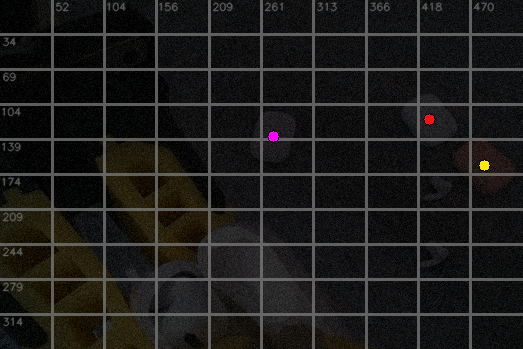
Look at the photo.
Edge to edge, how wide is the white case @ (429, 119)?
0.044 meters
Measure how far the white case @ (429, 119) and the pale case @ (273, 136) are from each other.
0.170 meters
